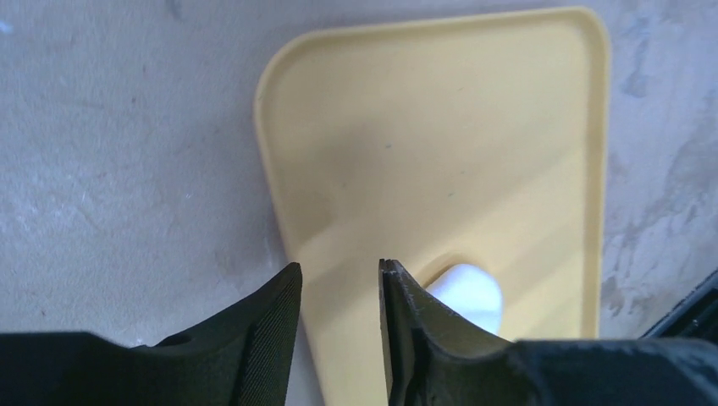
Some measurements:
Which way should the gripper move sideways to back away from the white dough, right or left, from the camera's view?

left

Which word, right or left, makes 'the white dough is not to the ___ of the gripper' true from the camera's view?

left

